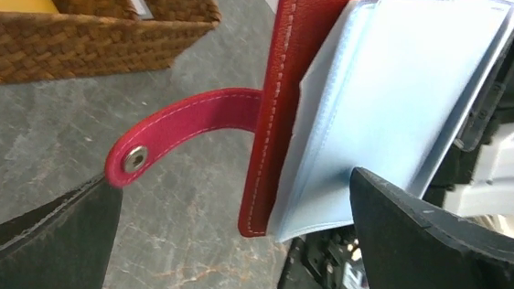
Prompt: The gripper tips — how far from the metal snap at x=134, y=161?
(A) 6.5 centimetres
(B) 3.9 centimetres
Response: (B)

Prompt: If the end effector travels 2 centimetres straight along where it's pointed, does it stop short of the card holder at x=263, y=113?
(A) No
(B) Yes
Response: (A)

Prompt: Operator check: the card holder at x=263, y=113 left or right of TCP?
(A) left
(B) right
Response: (B)

